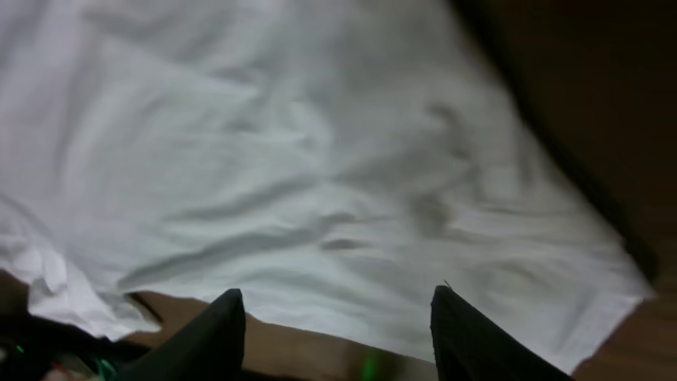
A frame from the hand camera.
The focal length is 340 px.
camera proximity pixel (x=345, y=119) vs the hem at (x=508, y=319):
pixel (x=345, y=119)
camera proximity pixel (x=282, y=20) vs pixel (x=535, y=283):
pixel (x=282, y=20)
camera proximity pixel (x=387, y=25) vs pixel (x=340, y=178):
pixel (x=387, y=25)
